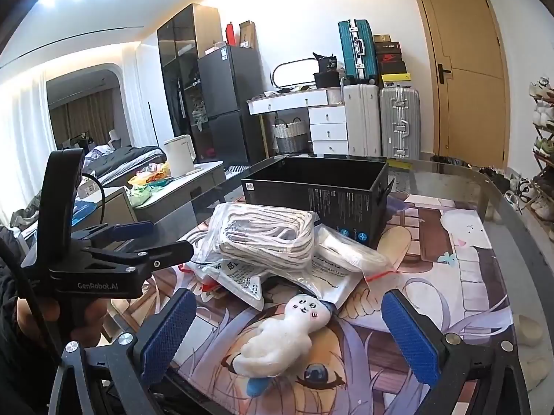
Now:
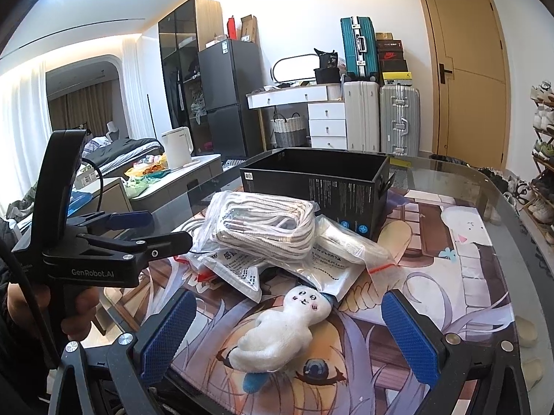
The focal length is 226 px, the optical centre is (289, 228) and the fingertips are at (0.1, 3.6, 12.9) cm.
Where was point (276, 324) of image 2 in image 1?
[277, 332]
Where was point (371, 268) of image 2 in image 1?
[369, 276]
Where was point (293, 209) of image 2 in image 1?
[293, 220]
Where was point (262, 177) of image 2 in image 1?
[263, 187]
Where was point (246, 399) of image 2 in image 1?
[250, 403]
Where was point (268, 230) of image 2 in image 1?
[268, 241]
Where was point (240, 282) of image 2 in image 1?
[243, 291]
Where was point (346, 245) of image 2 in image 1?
[344, 254]
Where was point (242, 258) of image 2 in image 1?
[245, 268]
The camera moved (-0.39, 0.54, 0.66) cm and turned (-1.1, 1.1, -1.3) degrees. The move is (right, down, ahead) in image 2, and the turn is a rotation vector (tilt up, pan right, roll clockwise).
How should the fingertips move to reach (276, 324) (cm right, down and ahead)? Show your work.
Match in image 1: (277, 332)
Lens distortion: small
Corrected for the turn = (277, 332) rotated by (1.1, -1.1, 1.3) degrees = (270, 327)
Parallax in x = 270 - 276 = -6 px, too small to triangulate
Depth ≈ 12.6 cm
Right of the camera ≈ -0.8 cm
Down from the camera ≈ 5.7 cm
Offset = (right, down, depth) - fingertips = (-0.8, 5.7, 12.6) - (0.1, 3.6, 12.9) = (-0.9, 2.1, -0.3) cm
Would the fingertips close on that exact spot? no
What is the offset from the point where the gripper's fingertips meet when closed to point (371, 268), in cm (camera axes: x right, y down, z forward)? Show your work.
Match in image 1: (369, 276)
Lens distortion: small
Corrected for the turn = (369, 276) rotated by (1.1, -1.1, 1.3) degrees = (363, 273)
Parallax in x = 363 - 371 = -8 px, too small to triangulate
Depth ≈ 15.8 cm
Right of the camera ≈ 6.1 cm
Down from the camera ≈ 2.9 cm
Offset = (right, down, depth) - fingertips = (6.1, 2.9, 15.8) - (0.1, 3.6, 12.9) = (6.0, -0.7, 2.9) cm
Would the fingertips close on that exact spot? no
